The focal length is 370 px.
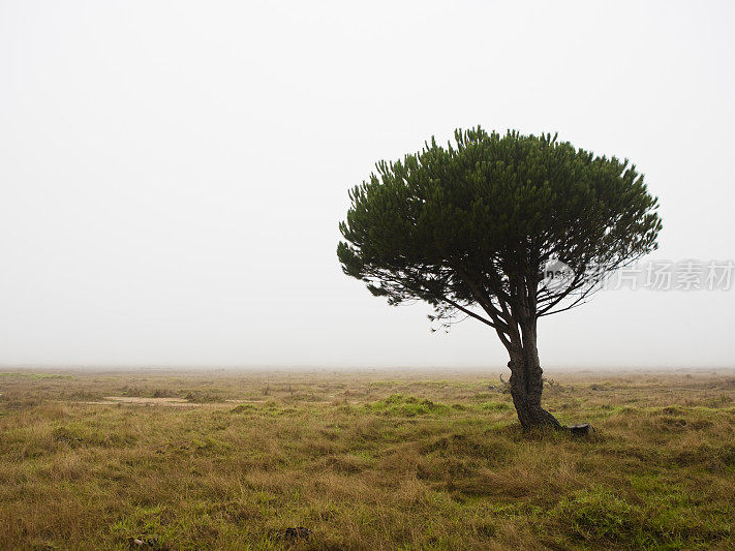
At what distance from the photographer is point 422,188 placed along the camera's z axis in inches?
505

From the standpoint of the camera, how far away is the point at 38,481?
8674mm

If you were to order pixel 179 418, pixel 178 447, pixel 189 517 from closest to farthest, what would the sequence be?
pixel 189 517, pixel 178 447, pixel 179 418

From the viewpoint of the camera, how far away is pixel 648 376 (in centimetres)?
5405

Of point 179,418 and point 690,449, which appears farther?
point 179,418

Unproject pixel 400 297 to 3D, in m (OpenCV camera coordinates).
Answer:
(1.48, 0.97, 16.87)

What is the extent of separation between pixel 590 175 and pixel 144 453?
17.0 metres

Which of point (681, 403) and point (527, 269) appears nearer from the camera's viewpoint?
point (527, 269)

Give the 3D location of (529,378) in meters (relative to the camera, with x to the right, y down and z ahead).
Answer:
(6.14, 3.91, 14.23)

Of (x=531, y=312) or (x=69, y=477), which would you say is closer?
(x=69, y=477)

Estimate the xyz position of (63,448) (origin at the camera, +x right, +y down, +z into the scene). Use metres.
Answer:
(-9.81, 5.56, 11.78)

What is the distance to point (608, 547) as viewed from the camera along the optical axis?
603cm

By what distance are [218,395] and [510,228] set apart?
28.3 m

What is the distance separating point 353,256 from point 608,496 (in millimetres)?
11520

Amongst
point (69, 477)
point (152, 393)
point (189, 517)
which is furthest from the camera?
point (152, 393)

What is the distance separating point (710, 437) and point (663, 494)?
6.10m

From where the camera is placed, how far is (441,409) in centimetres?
2153

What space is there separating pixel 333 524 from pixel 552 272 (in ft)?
40.3

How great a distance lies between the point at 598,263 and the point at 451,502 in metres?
11.3

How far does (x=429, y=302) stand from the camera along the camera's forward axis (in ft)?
56.9

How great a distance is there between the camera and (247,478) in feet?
29.6

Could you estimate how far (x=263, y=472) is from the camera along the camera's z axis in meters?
9.67

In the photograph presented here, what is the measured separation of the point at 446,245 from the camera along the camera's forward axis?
1256cm
